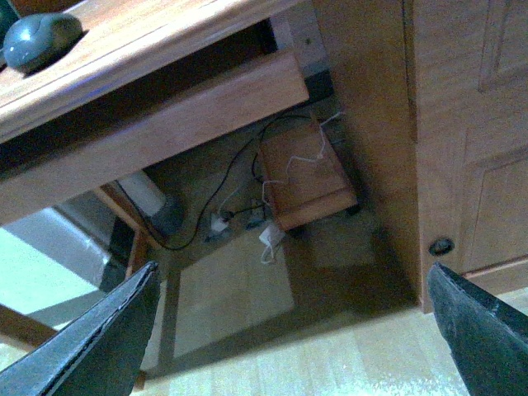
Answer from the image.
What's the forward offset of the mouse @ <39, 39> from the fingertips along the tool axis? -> 276 millimetres
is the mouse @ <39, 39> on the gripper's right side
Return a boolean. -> false
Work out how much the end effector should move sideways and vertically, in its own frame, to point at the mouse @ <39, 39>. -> left by 228 millimetres, up by 48 millimetres
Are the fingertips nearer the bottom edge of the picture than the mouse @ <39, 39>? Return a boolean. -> true
